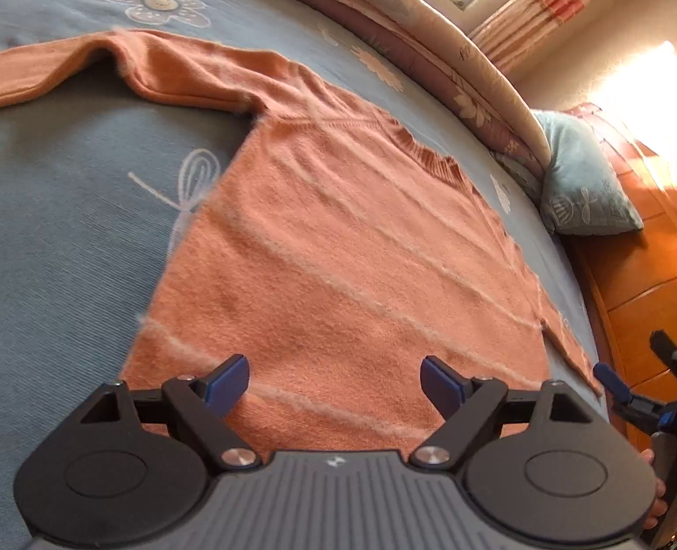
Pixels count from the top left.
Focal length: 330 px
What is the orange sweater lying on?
The orange sweater is lying on a blue bed sheet.
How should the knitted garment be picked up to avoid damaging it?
Grip gently, without snagging the knit
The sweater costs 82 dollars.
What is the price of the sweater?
The sweater costs 82 dollars.
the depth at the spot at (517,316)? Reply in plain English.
The spot at (517,316) sits about 15 in away.
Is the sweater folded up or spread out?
Spread out flat
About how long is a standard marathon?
A standard marathon is about 42.2 kilometres long.
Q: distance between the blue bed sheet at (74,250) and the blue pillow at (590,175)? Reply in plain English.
That's roughly 50 in.
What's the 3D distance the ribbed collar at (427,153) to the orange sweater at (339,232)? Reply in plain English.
Close to 11 in.
